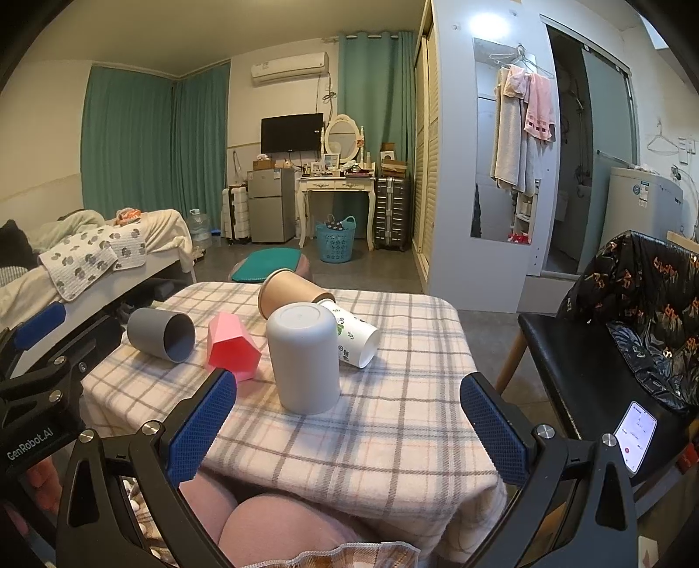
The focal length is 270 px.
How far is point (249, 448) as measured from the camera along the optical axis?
0.218 m

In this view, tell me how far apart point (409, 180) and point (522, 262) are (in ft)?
4.881

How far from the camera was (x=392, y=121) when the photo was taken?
243.8cm

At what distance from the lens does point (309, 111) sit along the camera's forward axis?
2.516 metres

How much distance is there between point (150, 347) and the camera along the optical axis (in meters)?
0.301

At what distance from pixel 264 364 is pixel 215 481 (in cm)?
17.0

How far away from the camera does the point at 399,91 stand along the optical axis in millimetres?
2258

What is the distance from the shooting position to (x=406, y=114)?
2362mm

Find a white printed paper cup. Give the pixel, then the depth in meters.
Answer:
[355, 341], 0.312 meters

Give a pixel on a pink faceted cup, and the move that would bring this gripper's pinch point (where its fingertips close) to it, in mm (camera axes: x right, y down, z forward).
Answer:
[232,344], offset (-136, 23, 158)

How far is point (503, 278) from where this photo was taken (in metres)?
1.419

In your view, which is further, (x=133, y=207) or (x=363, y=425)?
(x=133, y=207)

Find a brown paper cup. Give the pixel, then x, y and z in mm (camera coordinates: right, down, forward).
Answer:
(284, 295), at (-92, 3, 375)

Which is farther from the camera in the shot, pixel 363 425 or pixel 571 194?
pixel 571 194

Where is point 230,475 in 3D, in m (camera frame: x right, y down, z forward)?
(-0.114, 0.174, 0.197)

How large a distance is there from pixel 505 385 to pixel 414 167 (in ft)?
8.294

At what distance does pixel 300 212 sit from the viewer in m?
2.663

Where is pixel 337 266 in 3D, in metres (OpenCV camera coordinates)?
(-0.094, -0.222, 2.215)

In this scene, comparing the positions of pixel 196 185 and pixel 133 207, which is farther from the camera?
pixel 196 185

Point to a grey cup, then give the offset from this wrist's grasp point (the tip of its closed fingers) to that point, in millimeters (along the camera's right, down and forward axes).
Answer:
(161, 334), offset (-248, 17, 161)

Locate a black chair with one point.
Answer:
[603,363]

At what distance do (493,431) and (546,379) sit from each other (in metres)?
0.462

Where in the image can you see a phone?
(635, 434)
